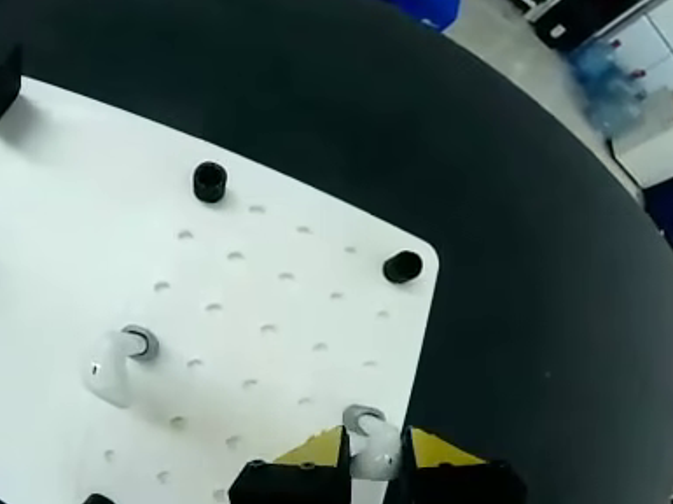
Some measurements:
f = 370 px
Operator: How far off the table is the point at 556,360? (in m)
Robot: About 0.000 m.
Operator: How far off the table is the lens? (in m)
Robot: About 0.133 m.
